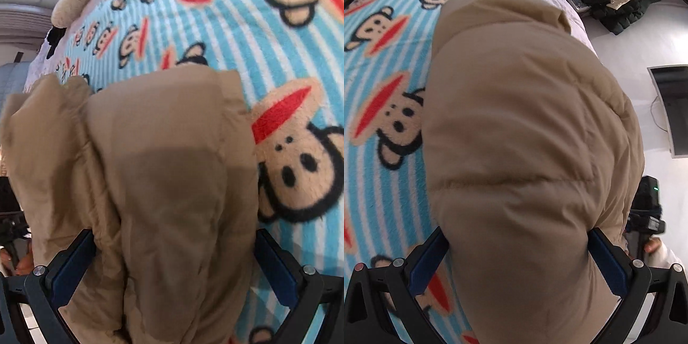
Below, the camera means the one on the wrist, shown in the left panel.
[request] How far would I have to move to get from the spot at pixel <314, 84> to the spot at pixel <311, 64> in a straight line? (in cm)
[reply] roughly 1.4 centimetres
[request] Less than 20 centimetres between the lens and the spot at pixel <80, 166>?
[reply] yes
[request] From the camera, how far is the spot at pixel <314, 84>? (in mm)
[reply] 73 millimetres from the camera.
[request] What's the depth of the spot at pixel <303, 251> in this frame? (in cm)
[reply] Its depth is about 8.1 centimetres.
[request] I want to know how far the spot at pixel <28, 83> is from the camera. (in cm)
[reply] Around 101.8 centimetres.
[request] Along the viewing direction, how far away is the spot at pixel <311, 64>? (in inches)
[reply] It's 2.8 inches away.
